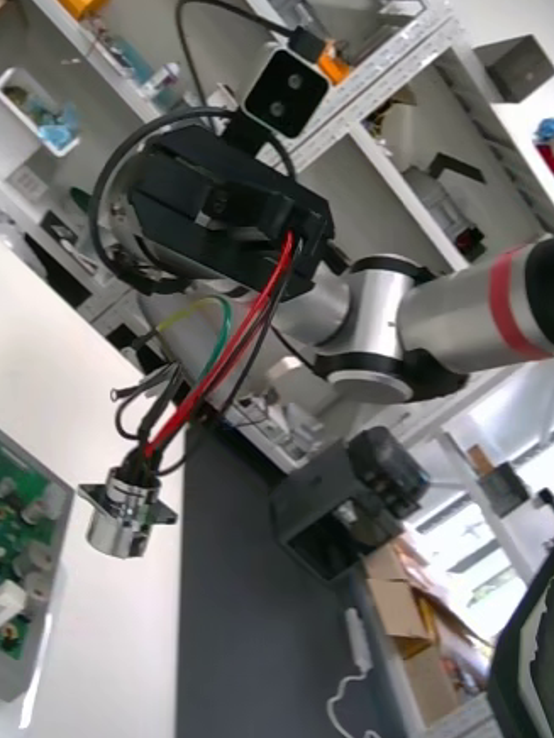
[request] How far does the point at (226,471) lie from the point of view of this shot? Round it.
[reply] 3.04 m
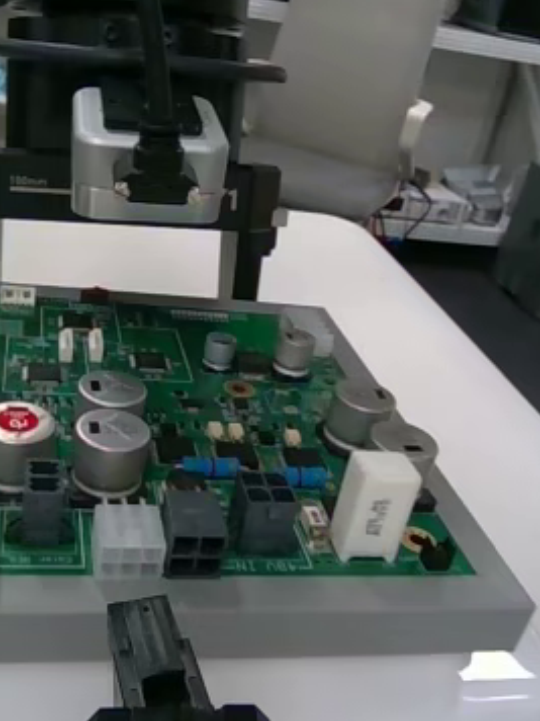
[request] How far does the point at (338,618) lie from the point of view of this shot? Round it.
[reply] 0.17 m
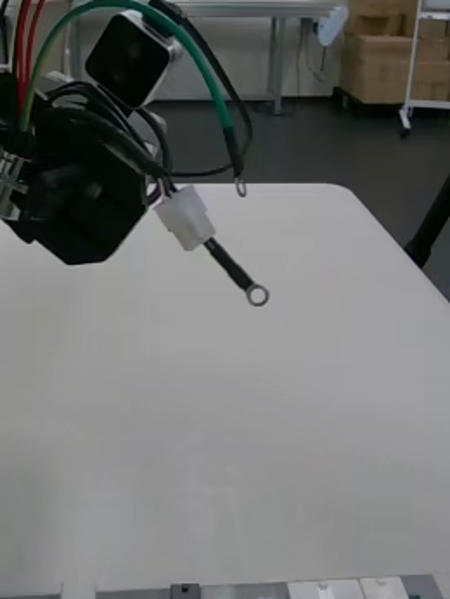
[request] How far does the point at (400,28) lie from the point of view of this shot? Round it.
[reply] 5.01 m
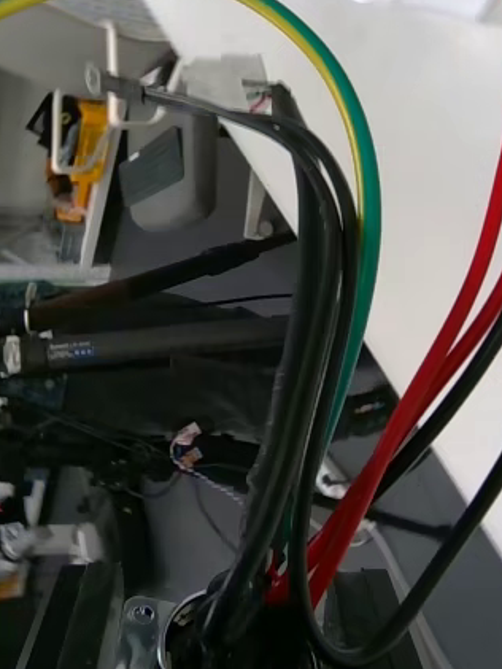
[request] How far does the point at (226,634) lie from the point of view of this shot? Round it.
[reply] 0.09 m
